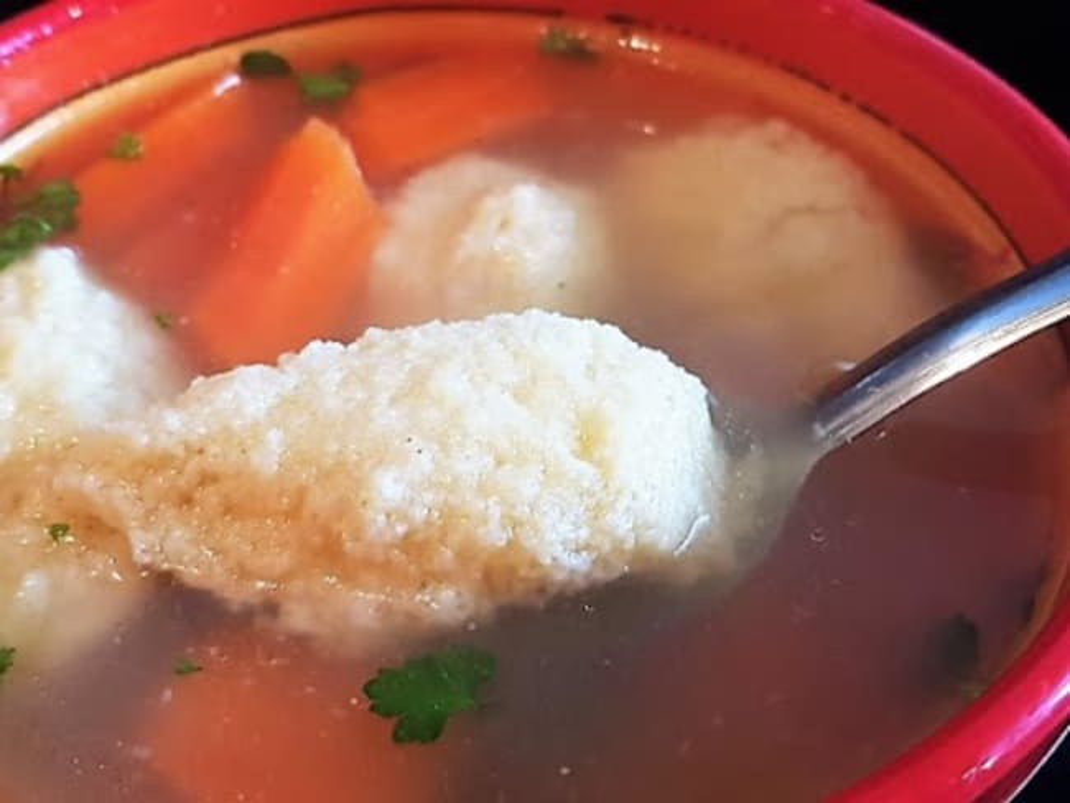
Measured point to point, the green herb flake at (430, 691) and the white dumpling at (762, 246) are 70 millimeters apart.
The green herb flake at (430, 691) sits 225 millimeters from the camera.
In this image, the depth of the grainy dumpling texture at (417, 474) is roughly 228 millimeters.
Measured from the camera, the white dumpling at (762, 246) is 268 millimeters away.
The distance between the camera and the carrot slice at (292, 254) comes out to 266 millimeters.
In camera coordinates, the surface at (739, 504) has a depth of 240 millimeters.
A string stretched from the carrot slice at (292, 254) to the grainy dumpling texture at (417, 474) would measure 47 millimeters.
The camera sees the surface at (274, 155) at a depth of 280 millimeters.
